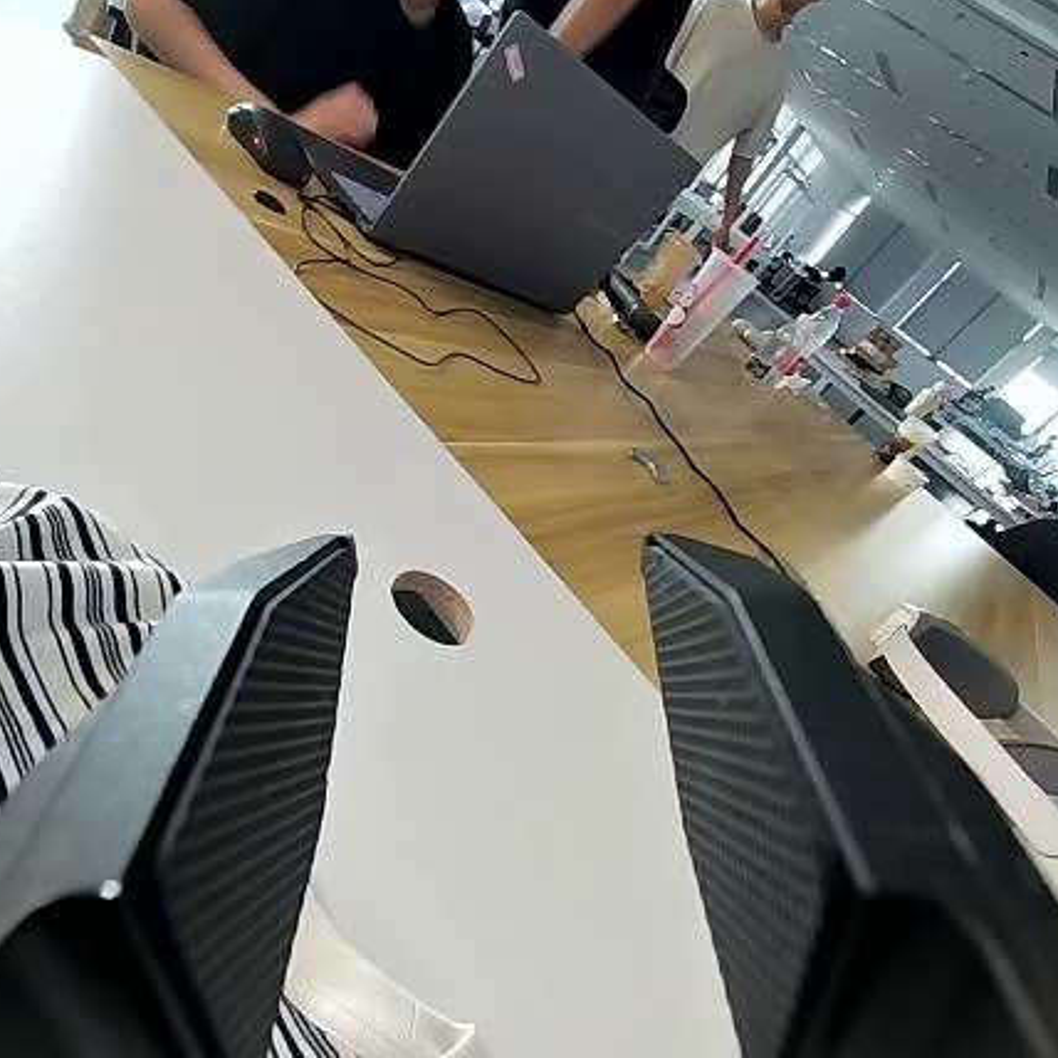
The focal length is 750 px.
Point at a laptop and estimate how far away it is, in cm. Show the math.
Position in the image: (545, 174)
Edges: (411, 253), (577, 63)
Apparent size = sqrt((577 - 411)**2 + (253 - 63)**2) = 252 px
Real size ~ 22.4 cm
Distance from the camera = focal length * real size / apparent size = 750 * 22.4 / 252 = 66.7 cm
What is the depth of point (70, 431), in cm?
31.6
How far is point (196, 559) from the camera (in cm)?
30.5
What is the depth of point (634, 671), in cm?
43.8
